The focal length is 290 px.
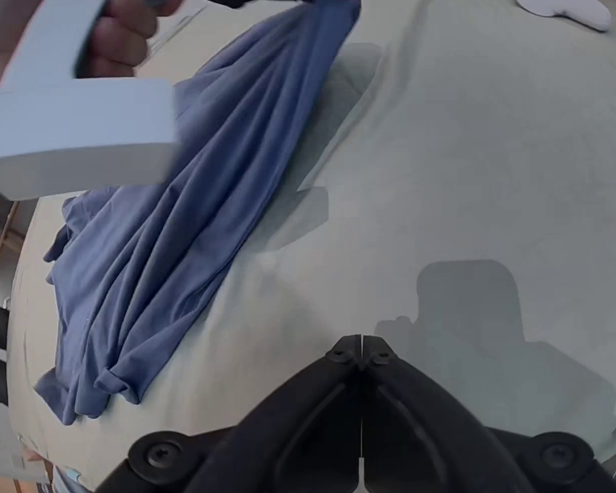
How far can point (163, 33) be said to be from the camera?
38.72 inches

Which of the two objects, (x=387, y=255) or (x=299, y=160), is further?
(x=299, y=160)

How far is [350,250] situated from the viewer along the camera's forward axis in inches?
6.96

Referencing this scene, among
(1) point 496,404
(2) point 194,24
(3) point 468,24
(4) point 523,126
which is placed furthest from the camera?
(2) point 194,24

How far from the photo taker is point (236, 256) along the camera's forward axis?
21.8cm

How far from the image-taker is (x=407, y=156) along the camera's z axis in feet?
0.600

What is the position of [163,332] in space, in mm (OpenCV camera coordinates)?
(-120, 71, 213)

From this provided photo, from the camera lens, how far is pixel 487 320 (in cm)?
12.4

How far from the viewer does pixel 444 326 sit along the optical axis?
0.134 meters

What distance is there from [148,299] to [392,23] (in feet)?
1.277

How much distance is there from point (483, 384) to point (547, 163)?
142 millimetres

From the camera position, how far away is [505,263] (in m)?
0.129

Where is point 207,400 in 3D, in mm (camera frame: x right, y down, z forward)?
(-76, 111, 184)

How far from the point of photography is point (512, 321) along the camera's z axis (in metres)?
0.118

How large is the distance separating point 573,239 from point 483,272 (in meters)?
0.060

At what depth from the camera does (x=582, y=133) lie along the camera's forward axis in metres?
0.124

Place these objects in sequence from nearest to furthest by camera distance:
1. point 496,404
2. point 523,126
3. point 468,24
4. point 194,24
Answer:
1. point 496,404
2. point 523,126
3. point 468,24
4. point 194,24

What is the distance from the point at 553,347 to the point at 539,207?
0.082m

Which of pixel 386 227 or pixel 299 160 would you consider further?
pixel 299 160

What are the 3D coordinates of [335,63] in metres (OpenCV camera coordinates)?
(0.023, -0.199, 0.268)

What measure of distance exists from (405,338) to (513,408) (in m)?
0.069

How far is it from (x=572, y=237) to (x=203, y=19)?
1.129m

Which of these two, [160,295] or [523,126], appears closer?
[523,126]
